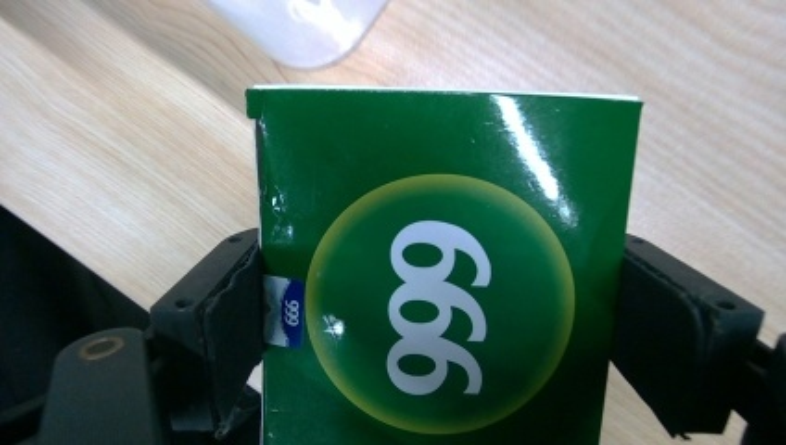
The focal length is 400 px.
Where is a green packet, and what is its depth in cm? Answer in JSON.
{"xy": [443, 199], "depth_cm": 8.0}
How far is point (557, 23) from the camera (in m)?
0.167
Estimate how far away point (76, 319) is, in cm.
25.8
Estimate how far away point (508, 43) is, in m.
0.169
